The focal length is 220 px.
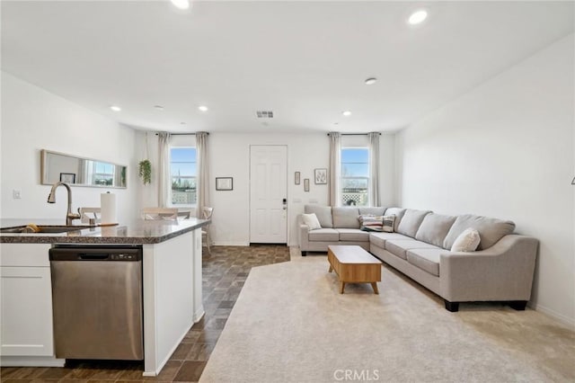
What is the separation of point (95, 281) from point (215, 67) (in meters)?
2.35

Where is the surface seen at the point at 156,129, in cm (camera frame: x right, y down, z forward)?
(-303, -142, 518)

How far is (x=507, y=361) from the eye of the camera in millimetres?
1616

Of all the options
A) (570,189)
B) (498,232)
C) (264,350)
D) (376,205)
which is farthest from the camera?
(376,205)

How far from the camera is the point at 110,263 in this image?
4.90ft

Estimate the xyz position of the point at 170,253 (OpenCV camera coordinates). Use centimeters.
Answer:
(-89, 47, 170)

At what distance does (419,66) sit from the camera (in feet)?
8.24

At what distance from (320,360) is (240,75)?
299 cm

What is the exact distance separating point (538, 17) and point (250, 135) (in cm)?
467

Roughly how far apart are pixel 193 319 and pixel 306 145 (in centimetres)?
429

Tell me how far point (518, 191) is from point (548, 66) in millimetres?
1285

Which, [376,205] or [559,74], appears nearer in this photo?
[559,74]

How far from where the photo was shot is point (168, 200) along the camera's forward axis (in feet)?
17.7

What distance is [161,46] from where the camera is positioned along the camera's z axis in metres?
2.20

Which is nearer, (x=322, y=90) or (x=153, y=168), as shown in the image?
(x=322, y=90)

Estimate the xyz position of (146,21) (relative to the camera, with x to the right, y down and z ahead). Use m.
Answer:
(-1.18, -1.43, 1.88)

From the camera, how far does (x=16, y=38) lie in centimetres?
209

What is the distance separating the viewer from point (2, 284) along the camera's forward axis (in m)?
1.52

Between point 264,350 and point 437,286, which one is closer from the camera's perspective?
point 264,350

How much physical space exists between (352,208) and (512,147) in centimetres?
290

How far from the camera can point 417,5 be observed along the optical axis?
170 centimetres

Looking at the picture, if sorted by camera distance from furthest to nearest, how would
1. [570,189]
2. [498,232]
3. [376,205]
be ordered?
[376,205] → [498,232] → [570,189]

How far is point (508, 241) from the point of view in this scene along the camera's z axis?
7.77ft
